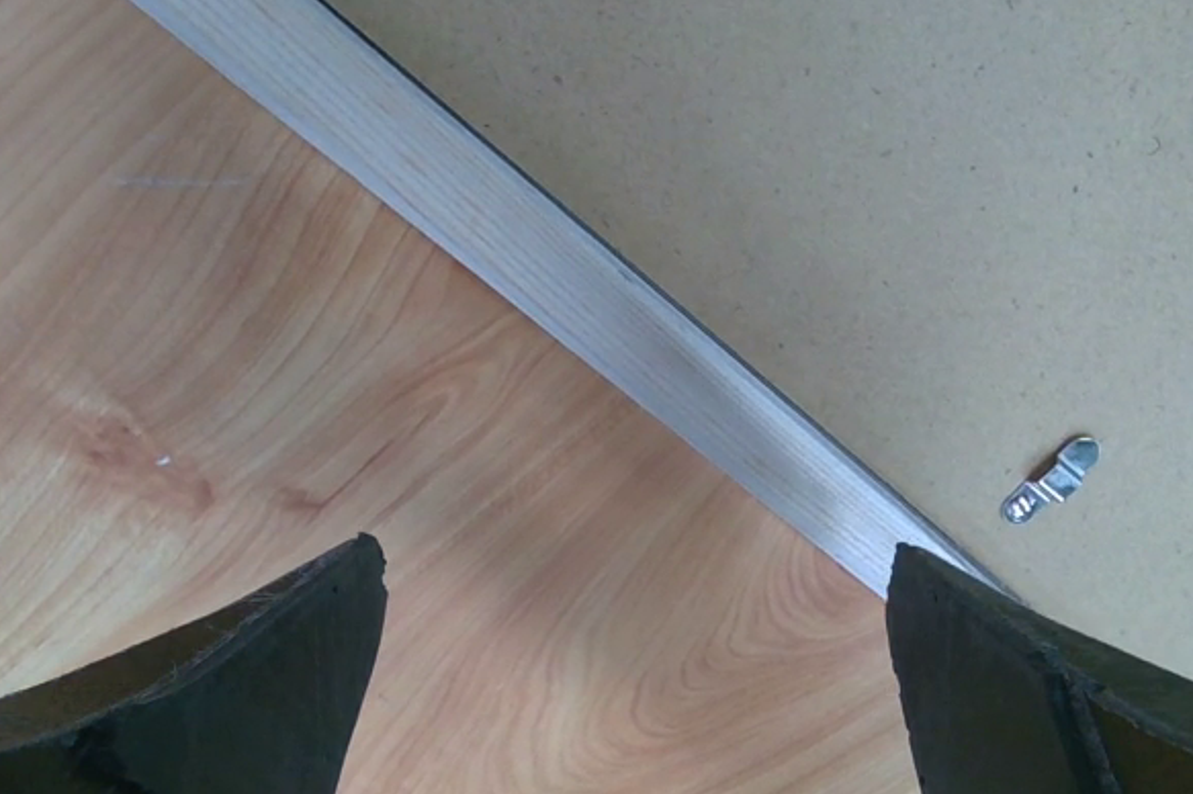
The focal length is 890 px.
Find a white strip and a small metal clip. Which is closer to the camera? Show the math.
White strip: pixel (230, 5), depth ~ 13.7 cm
Small metal clip: pixel (1054, 481), depth ~ 17.6 cm
Compare the depths: 13.7 < 17.6
Answer: white strip
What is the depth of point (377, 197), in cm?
15.3
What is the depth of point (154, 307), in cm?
15.7
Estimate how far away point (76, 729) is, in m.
0.071
